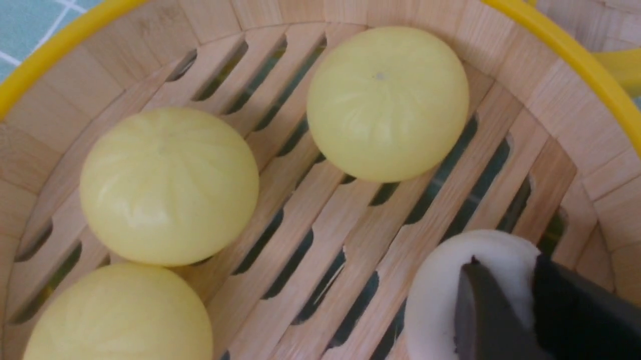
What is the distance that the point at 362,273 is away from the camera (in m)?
0.14

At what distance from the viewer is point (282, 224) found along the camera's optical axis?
0.15 metres

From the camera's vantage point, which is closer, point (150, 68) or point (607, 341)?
point (607, 341)

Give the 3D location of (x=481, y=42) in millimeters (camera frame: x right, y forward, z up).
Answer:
(56, 160, 50)

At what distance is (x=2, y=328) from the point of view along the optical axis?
0.14m

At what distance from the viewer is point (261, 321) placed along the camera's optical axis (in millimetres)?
139

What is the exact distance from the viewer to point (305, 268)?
14.4cm

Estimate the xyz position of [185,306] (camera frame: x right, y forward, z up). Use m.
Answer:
(-0.035, 0.119, -0.032)

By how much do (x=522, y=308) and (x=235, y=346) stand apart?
8.2 cm

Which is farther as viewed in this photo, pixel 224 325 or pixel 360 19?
pixel 360 19

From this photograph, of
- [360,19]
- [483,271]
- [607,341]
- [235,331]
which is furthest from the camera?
[360,19]

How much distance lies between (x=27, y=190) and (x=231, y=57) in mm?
83

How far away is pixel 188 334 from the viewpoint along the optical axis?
0.12 meters

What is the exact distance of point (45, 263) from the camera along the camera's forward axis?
147 millimetres

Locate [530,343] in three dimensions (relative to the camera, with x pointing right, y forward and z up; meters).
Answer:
(0.036, 0.078, -0.027)

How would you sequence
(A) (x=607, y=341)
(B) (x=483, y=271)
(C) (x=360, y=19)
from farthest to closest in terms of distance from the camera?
1. (C) (x=360, y=19)
2. (B) (x=483, y=271)
3. (A) (x=607, y=341)

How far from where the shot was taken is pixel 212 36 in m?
0.17

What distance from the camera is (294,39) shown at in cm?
17.6

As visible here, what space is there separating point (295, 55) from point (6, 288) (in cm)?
12.5

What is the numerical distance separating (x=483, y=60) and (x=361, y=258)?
0.275ft

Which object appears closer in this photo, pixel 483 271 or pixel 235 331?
pixel 483 271
